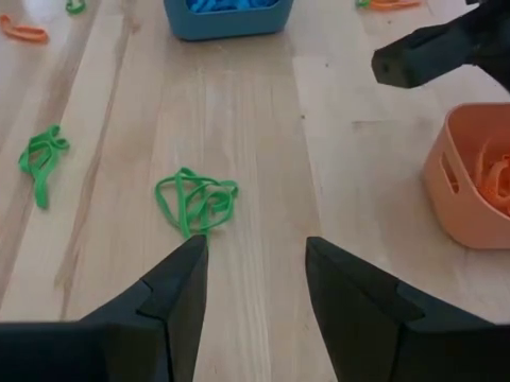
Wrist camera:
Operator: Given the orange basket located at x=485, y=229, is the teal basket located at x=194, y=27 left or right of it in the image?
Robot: left
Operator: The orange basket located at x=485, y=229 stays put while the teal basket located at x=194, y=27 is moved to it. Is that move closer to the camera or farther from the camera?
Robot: closer
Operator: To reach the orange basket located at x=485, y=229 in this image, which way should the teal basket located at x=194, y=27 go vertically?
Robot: down
